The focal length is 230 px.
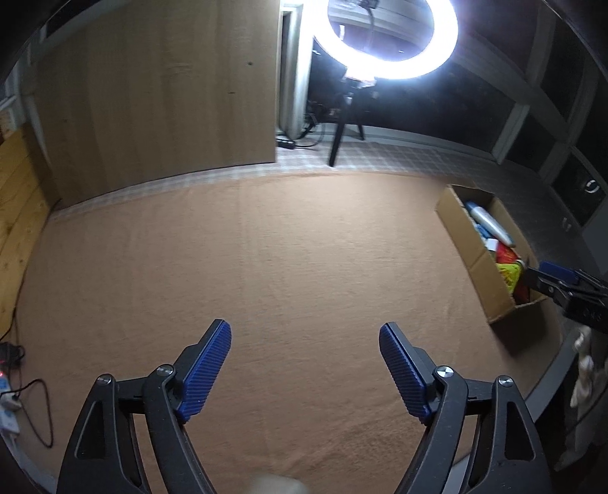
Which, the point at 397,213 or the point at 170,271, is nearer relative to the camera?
the point at 170,271

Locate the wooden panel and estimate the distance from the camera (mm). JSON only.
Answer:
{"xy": [152, 95], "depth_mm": 296}

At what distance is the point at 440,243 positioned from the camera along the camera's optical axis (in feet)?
1.278

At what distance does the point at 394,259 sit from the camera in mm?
352

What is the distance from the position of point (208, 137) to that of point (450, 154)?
77.4 centimetres

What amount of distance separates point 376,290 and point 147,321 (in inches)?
12.55

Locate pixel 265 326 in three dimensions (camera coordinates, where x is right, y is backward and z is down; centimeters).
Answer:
(-4.8, -27.3, 8.4)

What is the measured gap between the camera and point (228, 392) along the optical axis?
0.221m

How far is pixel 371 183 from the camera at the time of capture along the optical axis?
18.25 inches

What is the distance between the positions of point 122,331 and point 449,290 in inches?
19.64

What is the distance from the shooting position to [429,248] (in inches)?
14.89

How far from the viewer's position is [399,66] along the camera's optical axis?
32.9cm

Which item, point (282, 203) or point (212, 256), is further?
point (282, 203)

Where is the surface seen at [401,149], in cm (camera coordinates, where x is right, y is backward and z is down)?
(29.1, -60.6, -32.5)

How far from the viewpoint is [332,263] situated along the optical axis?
1.106 feet

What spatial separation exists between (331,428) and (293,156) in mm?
517

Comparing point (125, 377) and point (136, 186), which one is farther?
point (136, 186)

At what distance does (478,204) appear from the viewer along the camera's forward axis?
0.433m
